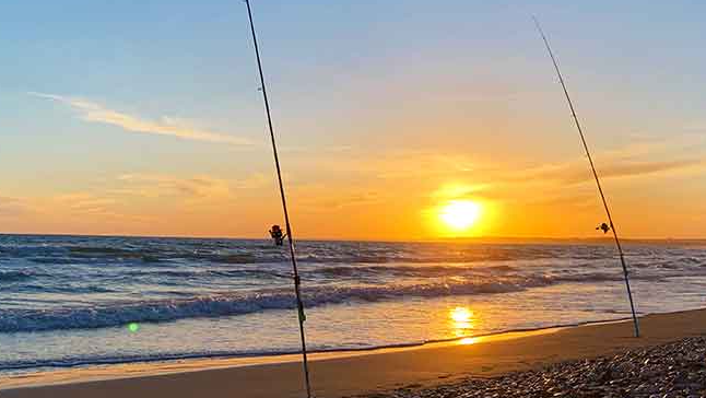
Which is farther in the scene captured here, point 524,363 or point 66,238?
point 66,238

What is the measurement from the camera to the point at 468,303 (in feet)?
67.2

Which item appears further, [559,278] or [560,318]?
[559,278]

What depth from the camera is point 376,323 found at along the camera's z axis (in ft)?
51.0

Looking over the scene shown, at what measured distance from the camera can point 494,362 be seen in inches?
397

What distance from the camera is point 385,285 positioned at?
24.1 meters

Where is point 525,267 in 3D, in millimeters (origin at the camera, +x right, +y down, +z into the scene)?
(9341, 3758, 41224)

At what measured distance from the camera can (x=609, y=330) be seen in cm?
1388

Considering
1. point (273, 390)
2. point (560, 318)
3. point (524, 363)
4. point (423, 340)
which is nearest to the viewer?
point (273, 390)

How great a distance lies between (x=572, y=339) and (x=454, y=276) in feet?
60.8

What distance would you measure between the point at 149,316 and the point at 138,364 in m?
5.60

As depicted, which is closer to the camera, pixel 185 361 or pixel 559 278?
pixel 185 361

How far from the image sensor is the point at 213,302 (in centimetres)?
1768

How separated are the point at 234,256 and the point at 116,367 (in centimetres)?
3414

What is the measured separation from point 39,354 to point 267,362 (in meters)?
3.49

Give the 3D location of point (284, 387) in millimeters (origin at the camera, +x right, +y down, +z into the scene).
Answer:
(-787, 2172, 8442)

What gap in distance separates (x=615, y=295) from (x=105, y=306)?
1474 centimetres

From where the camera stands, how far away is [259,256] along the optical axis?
4655 centimetres

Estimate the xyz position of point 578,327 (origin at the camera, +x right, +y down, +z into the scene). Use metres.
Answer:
(4.35, 2.50, 14.66)

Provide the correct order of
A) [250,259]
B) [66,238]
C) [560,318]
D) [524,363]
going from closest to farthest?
[524,363] → [560,318] → [250,259] → [66,238]

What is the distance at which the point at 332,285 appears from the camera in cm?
2440

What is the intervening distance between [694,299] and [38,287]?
63.5ft

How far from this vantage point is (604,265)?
4442 cm
